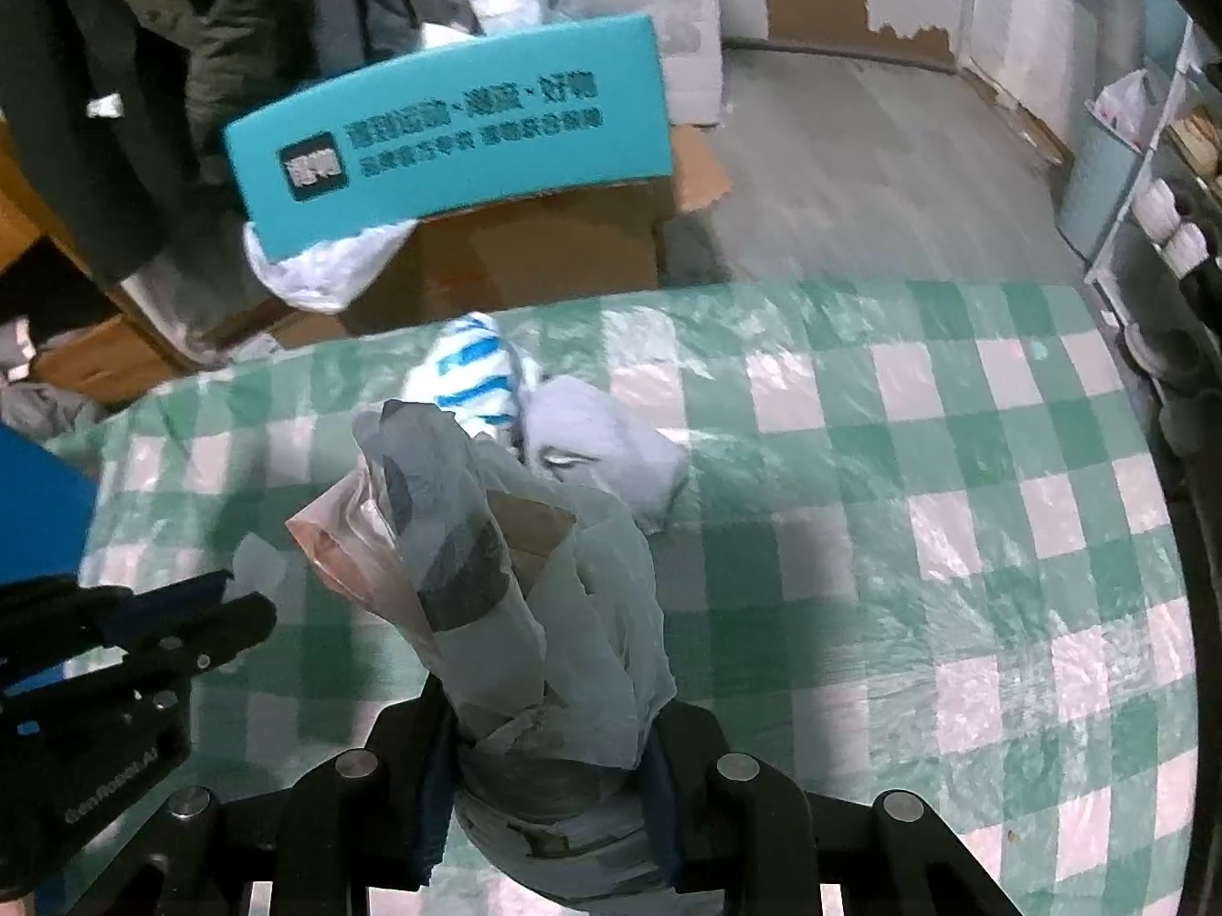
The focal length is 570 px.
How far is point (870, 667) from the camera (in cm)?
18.3
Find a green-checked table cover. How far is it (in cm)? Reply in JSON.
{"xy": [917, 561], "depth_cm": 18.9}
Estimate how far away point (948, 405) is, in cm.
19.9
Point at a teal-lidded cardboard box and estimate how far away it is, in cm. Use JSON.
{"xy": [480, 120], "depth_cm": 33.3}
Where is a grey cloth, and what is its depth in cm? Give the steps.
Pixel: (582, 437)
Opposite edges: (525, 406), (676, 492)
Apparent size = sqrt((676 - 525)**2 + (492 - 406)**2) = 174 px
Actual size ~ 6.1 cm
Distance from the camera = focal length * actual size / apparent size = 570 * 6.1 / 174 = 20.0 cm
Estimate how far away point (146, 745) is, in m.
0.100
